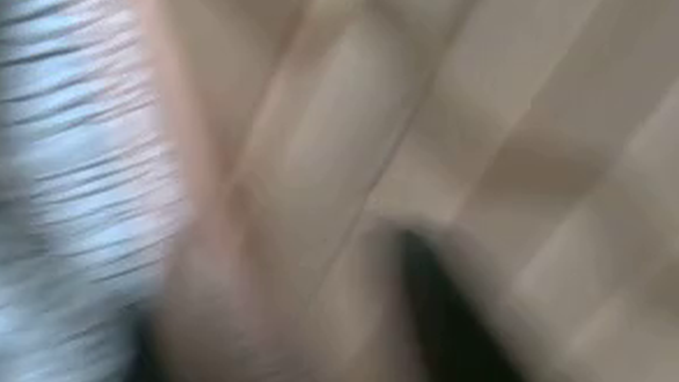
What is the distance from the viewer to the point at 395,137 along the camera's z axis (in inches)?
20.94

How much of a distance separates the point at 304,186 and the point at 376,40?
0.422 feet

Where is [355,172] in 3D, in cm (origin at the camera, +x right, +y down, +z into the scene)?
(1.0, -1.2, 55.5)

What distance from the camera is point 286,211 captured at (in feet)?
1.955

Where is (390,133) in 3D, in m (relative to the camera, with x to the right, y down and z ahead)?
(0.033, -0.038, 0.531)

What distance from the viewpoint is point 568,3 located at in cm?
45.7

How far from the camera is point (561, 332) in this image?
58.1cm

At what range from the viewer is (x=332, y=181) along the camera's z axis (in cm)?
56.4

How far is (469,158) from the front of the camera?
1.728 ft

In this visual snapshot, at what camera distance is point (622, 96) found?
476mm

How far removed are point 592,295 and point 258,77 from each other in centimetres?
28.4

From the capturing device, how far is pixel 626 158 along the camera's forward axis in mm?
496

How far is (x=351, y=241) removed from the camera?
1.959ft

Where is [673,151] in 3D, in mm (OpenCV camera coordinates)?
(200, -22, 485)
